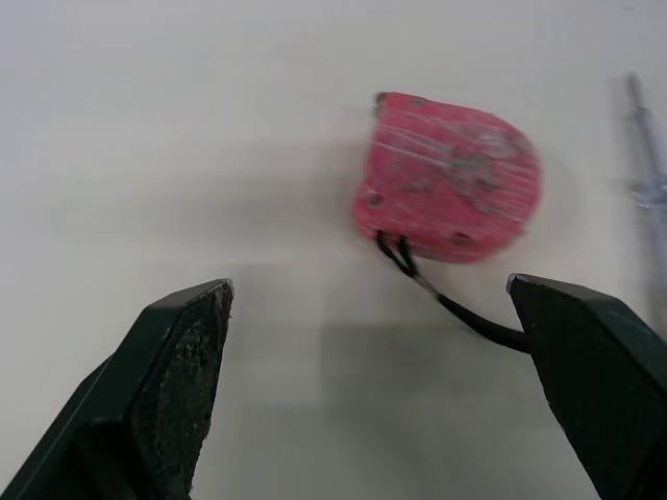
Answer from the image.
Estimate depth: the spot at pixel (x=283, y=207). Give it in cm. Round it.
14 cm
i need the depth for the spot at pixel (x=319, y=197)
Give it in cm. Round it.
14 cm
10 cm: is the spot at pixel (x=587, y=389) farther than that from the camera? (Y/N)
N
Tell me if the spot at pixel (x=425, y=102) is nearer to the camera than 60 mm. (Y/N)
N
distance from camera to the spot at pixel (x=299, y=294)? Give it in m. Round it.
0.12 m
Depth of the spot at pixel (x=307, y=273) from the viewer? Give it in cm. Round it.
13 cm
